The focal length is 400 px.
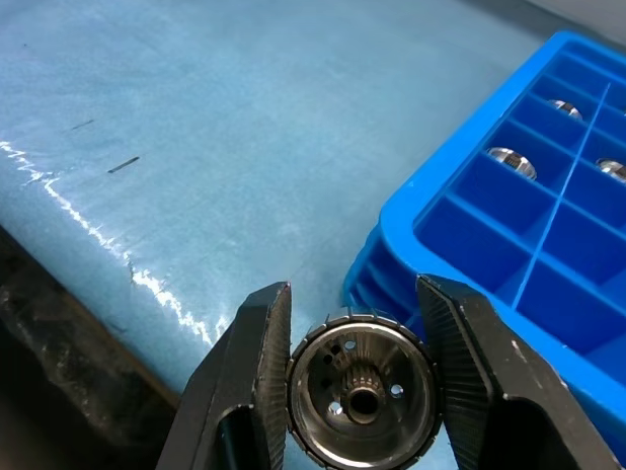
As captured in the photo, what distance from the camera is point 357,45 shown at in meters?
0.353

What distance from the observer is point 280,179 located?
23.7cm

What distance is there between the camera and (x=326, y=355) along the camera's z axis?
0.290ft

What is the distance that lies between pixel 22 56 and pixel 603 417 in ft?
1.130

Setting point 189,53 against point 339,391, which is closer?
point 339,391

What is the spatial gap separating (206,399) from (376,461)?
41mm

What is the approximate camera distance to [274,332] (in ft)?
0.266

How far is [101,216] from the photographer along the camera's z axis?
0.643 feet

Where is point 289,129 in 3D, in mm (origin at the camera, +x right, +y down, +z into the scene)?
(-16, -70, 265)

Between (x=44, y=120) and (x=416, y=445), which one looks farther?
(x=44, y=120)

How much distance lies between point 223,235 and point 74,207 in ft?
0.244

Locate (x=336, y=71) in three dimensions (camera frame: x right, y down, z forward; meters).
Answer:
(0.019, -0.132, 0.319)

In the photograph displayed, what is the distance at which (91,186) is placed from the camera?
0.205 metres

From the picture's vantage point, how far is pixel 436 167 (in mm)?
162

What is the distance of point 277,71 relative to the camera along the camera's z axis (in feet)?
0.974

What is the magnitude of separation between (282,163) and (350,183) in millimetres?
44

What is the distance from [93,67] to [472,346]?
11.20 inches

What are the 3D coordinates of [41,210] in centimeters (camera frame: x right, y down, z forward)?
(-13.5, -1.2, 19.4)

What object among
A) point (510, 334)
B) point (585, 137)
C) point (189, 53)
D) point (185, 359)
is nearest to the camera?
point (510, 334)

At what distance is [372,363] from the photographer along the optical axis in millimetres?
88

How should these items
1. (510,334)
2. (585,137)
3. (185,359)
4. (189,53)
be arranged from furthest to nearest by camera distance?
1. (189,53)
2. (585,137)
3. (185,359)
4. (510,334)

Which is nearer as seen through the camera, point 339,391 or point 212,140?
point 339,391

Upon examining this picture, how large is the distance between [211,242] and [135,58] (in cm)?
15.9
